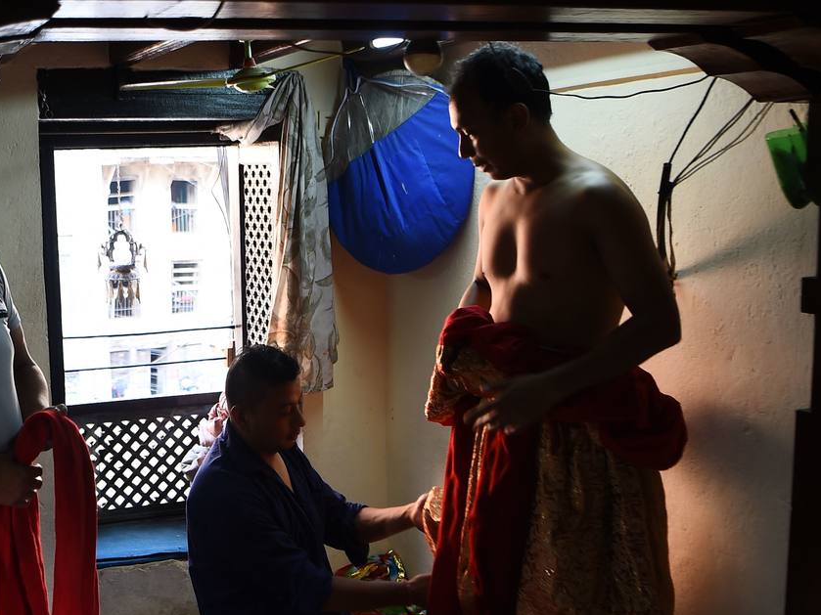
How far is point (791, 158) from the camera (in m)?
2.475
